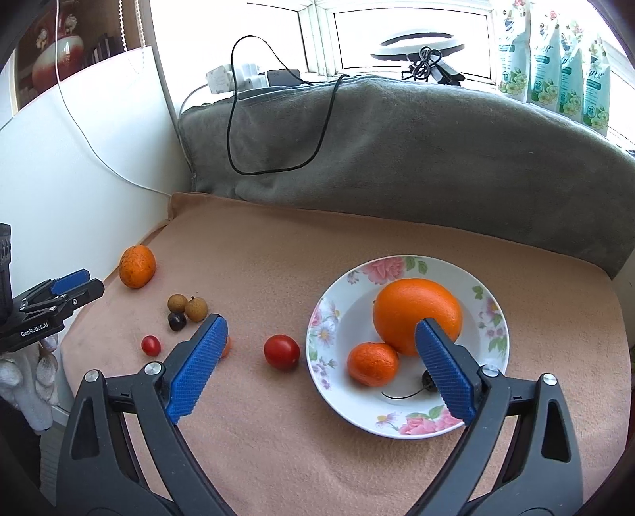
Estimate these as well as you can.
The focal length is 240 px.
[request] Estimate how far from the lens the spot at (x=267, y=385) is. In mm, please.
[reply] 194 millimetres
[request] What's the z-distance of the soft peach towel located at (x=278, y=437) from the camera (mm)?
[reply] 154 millimetres
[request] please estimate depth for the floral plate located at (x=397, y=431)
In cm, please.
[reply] 12.7 centimetres
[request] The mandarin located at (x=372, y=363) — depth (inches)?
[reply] 6.4 inches
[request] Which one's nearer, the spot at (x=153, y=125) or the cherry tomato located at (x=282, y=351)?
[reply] The cherry tomato located at (x=282, y=351)
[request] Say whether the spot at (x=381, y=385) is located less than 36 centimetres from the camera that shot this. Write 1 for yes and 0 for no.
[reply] 1
